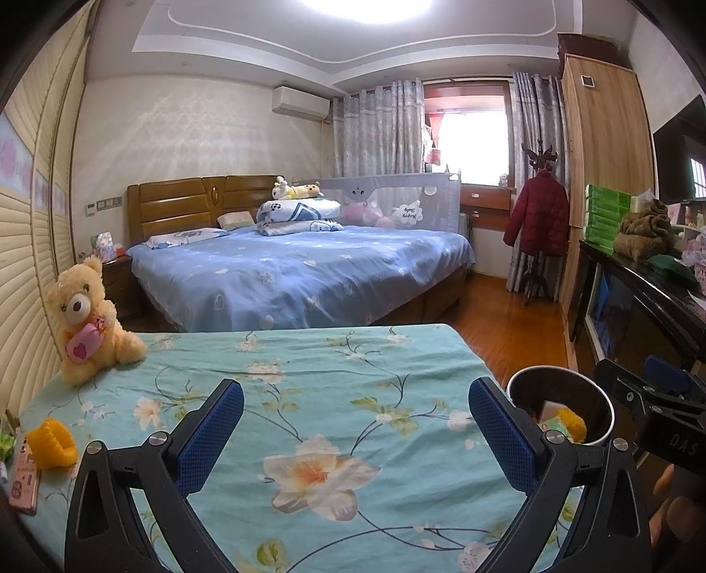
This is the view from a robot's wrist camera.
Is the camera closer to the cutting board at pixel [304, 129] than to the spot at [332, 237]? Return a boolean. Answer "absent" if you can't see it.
absent
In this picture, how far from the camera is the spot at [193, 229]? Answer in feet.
about 6.8 feet
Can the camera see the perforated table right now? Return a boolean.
false
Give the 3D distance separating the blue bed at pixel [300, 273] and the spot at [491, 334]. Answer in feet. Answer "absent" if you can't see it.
about 4.1 feet
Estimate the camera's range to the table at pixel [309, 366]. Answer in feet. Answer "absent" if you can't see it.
about 1.3 feet
